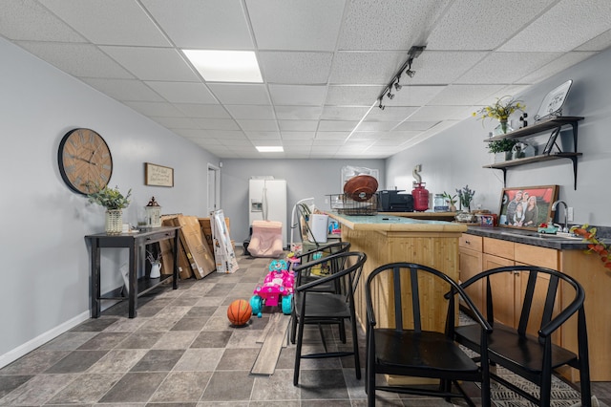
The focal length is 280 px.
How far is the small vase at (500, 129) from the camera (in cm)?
309.8
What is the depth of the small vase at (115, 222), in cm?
300.8
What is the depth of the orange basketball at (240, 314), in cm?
271.5
